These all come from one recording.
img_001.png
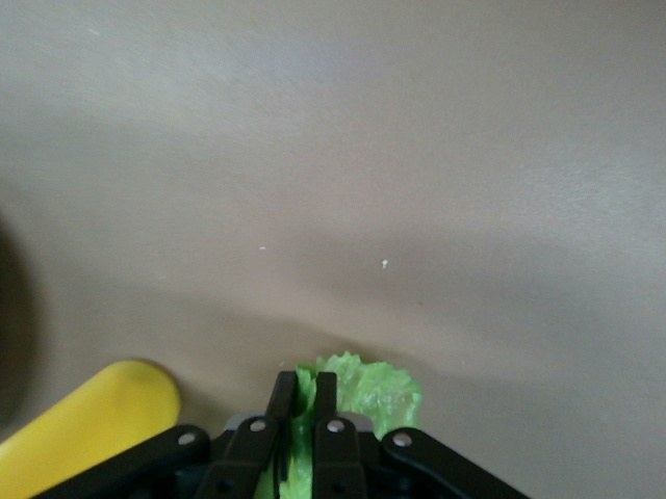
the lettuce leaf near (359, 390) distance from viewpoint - 16.0 cm
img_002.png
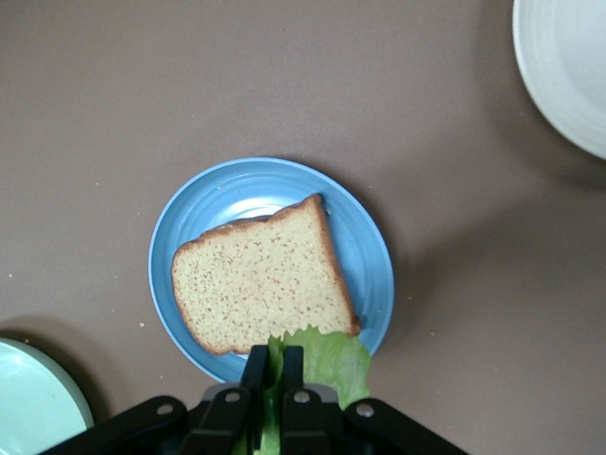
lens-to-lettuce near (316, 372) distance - 15.2 cm
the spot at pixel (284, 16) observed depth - 27.8 cm
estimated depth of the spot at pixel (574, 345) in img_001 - 19.0 cm
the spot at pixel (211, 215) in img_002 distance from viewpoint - 31.7 cm
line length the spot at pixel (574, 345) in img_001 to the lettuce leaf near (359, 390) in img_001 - 10.9 cm
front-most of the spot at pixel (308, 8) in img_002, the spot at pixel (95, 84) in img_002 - the spot at pixel (308, 8) in img_002
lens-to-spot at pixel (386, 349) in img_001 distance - 19.4 cm
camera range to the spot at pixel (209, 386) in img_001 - 20.2 cm
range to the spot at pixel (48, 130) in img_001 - 18.3 cm
